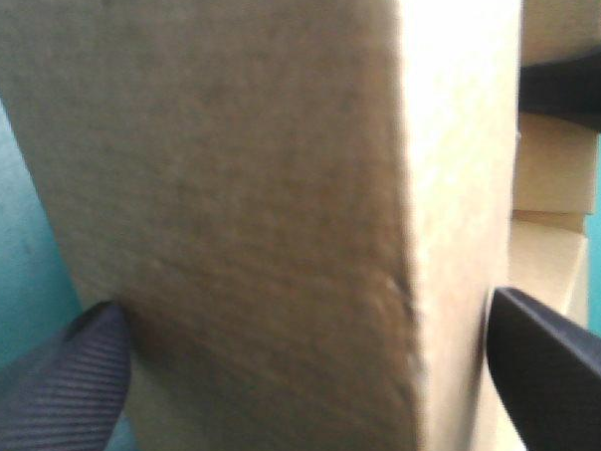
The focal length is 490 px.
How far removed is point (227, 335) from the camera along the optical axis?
0.334 feet

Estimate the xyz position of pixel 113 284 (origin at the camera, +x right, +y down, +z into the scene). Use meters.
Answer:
(-0.047, 0.015, 0.126)

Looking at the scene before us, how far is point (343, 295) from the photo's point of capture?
3.05 inches

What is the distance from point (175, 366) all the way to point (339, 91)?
0.09 meters

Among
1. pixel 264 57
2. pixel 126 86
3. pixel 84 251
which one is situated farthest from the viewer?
pixel 84 251

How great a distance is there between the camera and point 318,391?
91mm

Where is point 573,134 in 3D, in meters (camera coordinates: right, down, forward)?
(0.176, -0.059, 0.317)

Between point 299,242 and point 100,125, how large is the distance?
0.171 ft

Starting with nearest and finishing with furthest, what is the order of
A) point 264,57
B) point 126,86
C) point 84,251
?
point 264,57
point 126,86
point 84,251

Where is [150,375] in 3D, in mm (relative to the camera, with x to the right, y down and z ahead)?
(-40, 40, 134)

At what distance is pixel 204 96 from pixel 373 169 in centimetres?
3.2

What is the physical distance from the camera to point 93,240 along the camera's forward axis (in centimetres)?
12.4

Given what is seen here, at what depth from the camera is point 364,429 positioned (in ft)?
0.29

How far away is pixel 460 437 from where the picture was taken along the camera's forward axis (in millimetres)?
104

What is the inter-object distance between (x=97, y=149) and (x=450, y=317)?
0.08 meters

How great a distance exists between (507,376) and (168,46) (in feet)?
0.32

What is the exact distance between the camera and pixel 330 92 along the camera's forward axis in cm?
6.4

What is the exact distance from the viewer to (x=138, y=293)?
0.389ft

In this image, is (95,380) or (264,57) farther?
(95,380)

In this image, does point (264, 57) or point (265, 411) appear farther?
point (265, 411)

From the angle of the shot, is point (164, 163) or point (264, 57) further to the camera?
point (164, 163)

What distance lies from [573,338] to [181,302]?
77mm

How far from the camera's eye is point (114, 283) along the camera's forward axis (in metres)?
0.12
